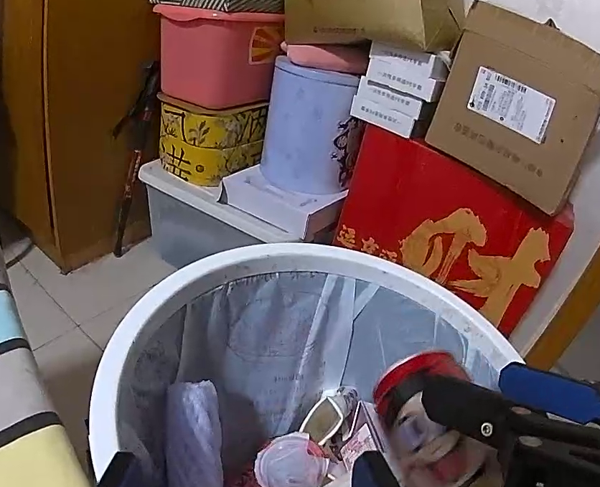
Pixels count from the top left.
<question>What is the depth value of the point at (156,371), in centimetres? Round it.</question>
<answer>22</answer>
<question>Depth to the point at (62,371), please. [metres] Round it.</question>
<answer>0.74</answer>
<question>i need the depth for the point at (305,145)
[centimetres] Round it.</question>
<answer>82</answer>
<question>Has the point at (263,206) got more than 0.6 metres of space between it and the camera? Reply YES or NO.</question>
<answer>YES</answer>
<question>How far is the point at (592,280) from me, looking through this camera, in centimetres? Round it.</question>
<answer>74</answer>
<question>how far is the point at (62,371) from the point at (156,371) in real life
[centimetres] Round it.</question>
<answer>67</answer>
